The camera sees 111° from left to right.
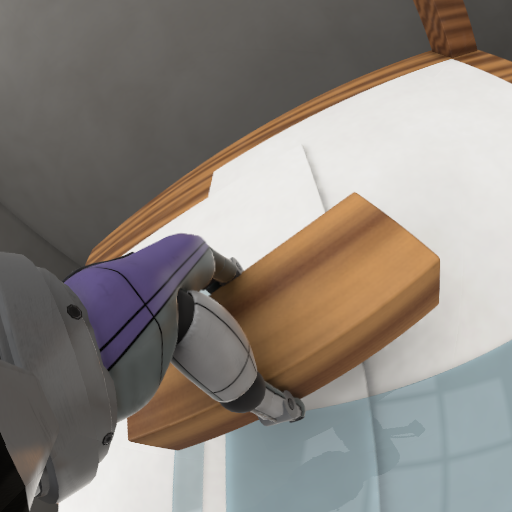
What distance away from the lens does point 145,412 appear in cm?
14.4

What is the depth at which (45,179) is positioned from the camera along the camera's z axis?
1357 mm

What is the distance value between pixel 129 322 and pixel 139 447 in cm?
36.7

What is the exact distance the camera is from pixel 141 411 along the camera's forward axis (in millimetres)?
146

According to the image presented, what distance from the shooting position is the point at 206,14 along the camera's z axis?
78.6 centimetres

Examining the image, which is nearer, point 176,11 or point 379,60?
point 176,11

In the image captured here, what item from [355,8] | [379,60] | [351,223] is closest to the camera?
[351,223]

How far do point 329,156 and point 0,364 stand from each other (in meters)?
0.47

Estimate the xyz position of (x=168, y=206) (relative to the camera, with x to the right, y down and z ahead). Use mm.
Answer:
(-260, -147, 744)

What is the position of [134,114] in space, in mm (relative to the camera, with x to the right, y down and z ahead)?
(-632, -736, 1132)

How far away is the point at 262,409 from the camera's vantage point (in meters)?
0.11

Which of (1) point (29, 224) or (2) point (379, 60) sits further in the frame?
(1) point (29, 224)

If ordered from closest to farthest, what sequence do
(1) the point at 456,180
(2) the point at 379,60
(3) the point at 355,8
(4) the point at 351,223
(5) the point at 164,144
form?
(4) the point at 351,223, (1) the point at 456,180, (3) the point at 355,8, (2) the point at 379,60, (5) the point at 164,144

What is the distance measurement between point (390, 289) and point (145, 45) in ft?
4.49

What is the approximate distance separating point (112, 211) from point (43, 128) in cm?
75.8

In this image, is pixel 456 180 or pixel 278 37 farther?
pixel 278 37

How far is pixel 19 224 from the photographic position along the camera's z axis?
1.58 metres

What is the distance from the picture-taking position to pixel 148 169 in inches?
54.86

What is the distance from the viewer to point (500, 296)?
162 millimetres

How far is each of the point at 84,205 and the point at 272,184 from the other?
1665mm

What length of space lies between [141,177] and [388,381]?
1.59 meters

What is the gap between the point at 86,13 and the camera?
669 mm

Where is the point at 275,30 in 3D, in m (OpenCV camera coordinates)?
(0.085, -0.988, 0.855)
